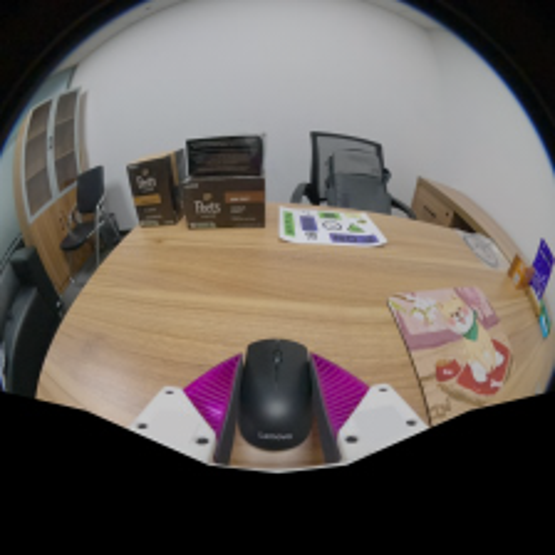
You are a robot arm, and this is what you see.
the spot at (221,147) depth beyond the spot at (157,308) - 5.7 cm
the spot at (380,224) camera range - 42.9 cm
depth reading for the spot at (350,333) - 22.7 cm
